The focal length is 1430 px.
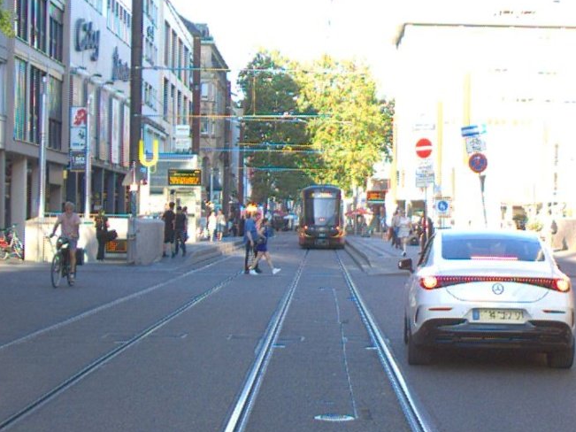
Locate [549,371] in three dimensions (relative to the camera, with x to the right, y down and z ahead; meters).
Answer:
(2.79, 1.58, 15.13)

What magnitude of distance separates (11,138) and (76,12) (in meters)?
18.3

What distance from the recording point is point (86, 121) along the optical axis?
242 feet

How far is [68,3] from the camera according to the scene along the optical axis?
73.2 meters

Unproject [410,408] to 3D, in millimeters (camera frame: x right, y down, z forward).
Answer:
(1026, 1539, 11927)

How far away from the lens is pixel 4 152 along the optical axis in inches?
2362

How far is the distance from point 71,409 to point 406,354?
608 centimetres

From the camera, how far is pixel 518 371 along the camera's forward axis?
49.5ft

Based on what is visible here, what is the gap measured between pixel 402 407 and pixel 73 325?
9.70 m

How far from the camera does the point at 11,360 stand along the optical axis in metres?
15.7

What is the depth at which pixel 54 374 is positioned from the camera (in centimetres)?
1446

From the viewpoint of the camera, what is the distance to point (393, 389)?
13.3m

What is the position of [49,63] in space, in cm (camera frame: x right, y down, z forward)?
(-1133, -690, 6866)

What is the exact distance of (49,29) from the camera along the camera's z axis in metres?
68.9

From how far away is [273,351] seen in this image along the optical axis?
17.4 metres
